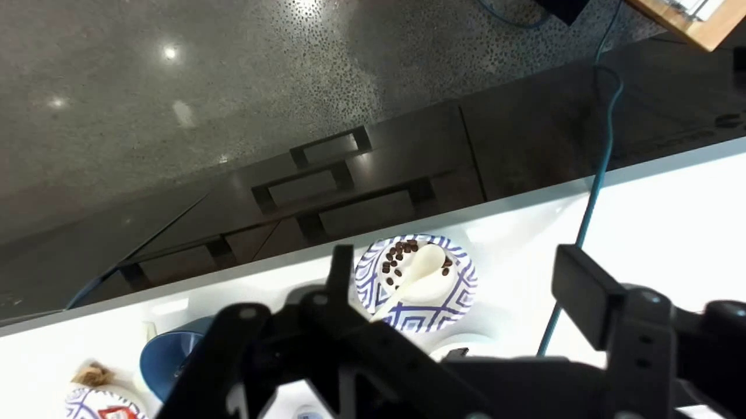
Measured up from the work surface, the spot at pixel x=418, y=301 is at 2.3 cm.
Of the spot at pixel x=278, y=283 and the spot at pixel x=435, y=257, the spot at pixel x=278, y=283 is lower.
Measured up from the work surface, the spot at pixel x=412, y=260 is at 1.9 cm.
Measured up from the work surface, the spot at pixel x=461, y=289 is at 2.8 cm.
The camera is 47.8 cm above the work surface.
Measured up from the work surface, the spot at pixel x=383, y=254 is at 1.5 cm.
